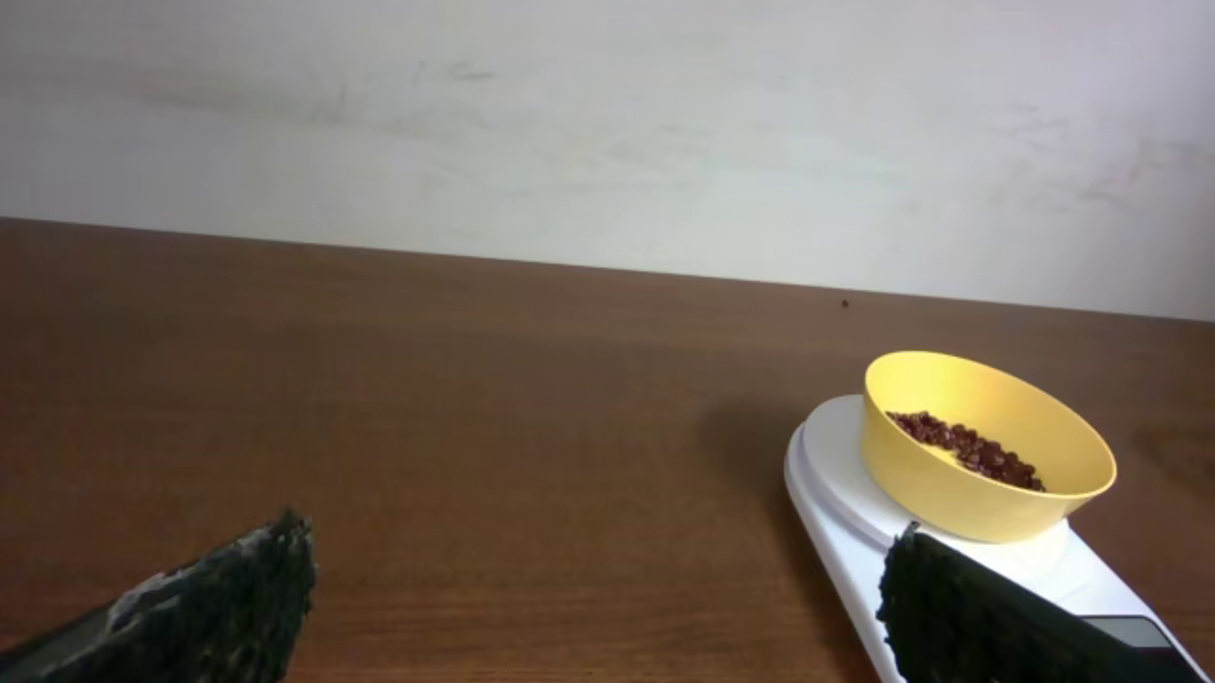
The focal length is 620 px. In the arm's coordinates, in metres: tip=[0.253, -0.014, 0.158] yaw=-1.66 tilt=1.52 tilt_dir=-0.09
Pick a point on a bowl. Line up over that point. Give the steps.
Bowl: pixel (990, 511)
Where the gripper would land: below the image
Gap right in the image: about 0.188 m
Gap up in the image: about 0.140 m
Image right, in the arm's axes = (cos(yaw), sin(yaw)) = (cos(-1.66), sin(-1.66)) = (-0.089, -0.996)
Image up, in the arm's axes = (-sin(yaw), cos(yaw)) = (0.996, -0.089)
Move = gap right * image right + gap up * image up = 0.188 * (-0.089, -0.996) + 0.140 * (0.996, -0.089) = (0.123, -0.200) m
Goal = tip + move = (0.253, -0.014) + (0.123, -0.200) = (0.376, -0.214) m
Distance to move = sqrt(0.123^2 + (-0.200)^2) = 0.235 m
Lined up to begin with (within 0.02 m)? 0.235 >= 0.02, so no
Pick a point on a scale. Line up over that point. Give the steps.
Scale: pixel (855, 518)
Where the gripper would land: below the image
Gap right in the image: about 0.144 m
Gap up in the image: about 0.164 m
Image right, in the arm's axes = (cos(yaw), sin(yaw)) = (cos(-1.66), sin(-1.66)) = (-0.089, -0.996)
Image up, in the arm's axes = (-sin(yaw), cos(yaw)) = (0.996, -0.089)
Move = gap right * image right + gap up * image up = 0.144 * (-0.089, -0.996) + 0.164 * (0.996, -0.089) = (0.151, -0.158) m
Goal = tip + move = (0.253, -0.014) + (0.151, -0.158) = (0.404, -0.172) m
Distance to move = sqrt(0.151^2 + (-0.158)^2) = 0.219 m
Lined up to begin with (within 0.02 m)? 0.219 >= 0.02, so no
